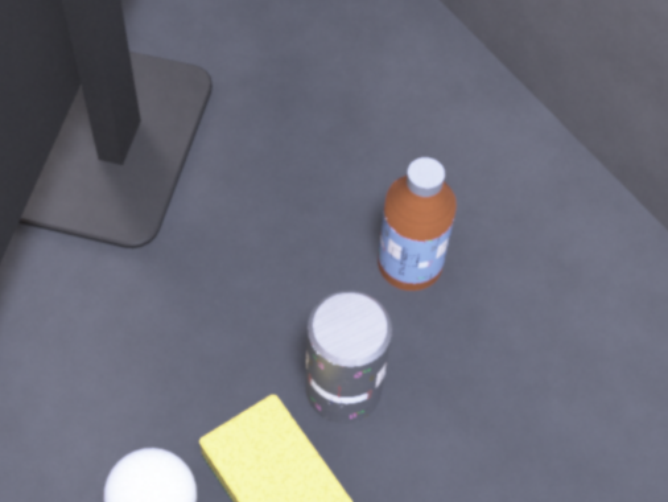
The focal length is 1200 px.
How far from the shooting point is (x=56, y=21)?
95.8 cm

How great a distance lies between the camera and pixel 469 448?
1.025 meters

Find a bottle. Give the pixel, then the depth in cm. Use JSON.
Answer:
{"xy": [416, 226], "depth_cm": 101.0}

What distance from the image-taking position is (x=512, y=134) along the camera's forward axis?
1194 millimetres

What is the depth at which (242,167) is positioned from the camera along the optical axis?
1.163 metres

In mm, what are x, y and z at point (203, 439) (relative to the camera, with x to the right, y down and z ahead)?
(-106, 154, 984)

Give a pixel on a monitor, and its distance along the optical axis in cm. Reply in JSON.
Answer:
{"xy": [8, 49], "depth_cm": 87.6}

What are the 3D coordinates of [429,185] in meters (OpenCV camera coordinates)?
(0.078, -0.053, 0.982)

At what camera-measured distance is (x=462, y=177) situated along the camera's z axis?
1.165 metres

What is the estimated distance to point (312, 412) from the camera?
1.036m

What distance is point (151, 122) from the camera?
1.174 meters

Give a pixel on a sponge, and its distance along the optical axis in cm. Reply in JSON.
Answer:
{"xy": [276, 480], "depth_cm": 96.8}

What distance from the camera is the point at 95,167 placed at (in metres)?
1.144
